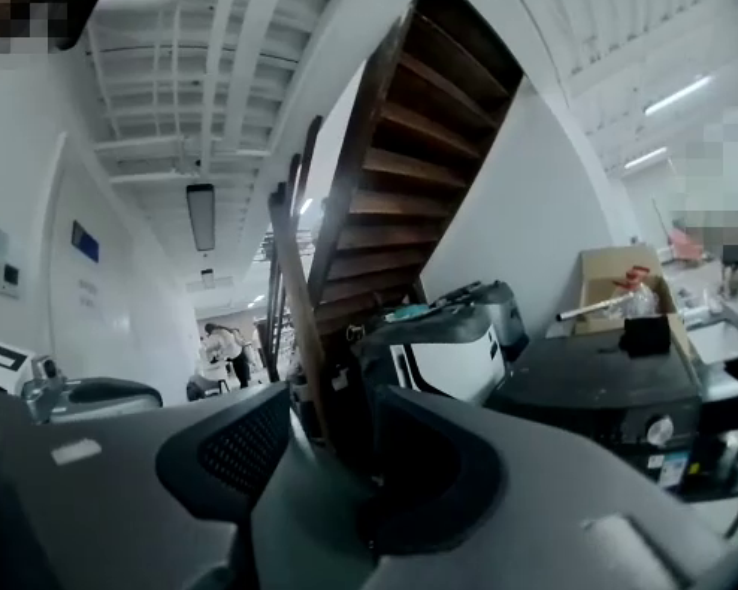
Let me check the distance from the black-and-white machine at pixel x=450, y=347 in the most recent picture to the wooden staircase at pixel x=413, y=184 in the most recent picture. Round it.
4 ft.

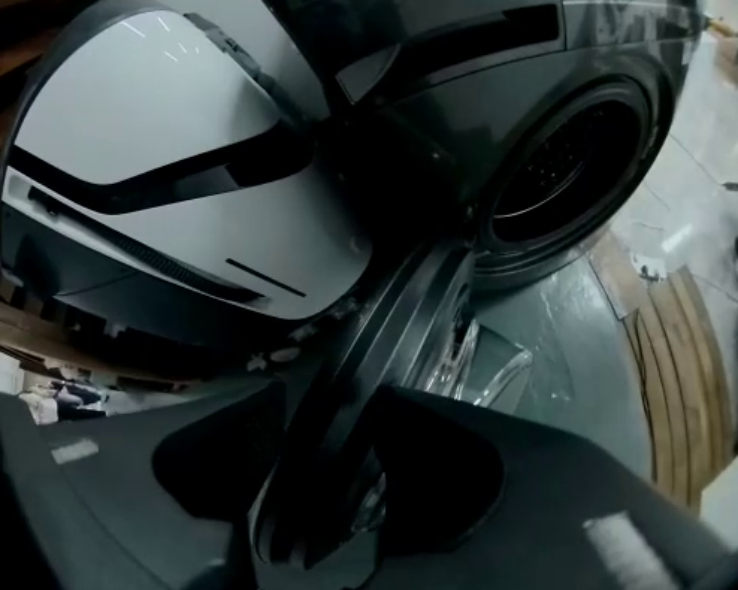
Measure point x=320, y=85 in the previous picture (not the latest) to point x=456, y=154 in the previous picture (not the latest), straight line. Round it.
4 ft.

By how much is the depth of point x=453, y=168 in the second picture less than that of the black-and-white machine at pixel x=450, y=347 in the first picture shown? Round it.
2 ft.

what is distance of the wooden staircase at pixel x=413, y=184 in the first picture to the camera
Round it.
5 ft.

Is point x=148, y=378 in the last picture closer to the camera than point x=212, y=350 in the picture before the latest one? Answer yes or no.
Yes.

